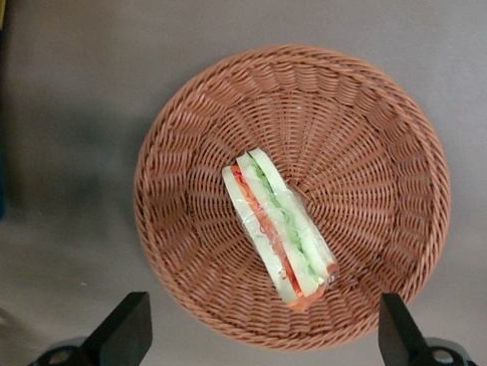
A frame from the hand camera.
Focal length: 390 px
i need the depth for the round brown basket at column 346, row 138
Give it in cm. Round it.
39 centimetres.
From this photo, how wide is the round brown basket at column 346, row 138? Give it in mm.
289 millimetres.
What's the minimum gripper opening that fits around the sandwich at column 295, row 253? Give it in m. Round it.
0.05 metres.
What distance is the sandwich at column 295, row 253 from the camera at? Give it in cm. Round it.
31 centimetres.
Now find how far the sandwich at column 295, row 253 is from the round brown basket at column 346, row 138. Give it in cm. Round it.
13 centimetres.
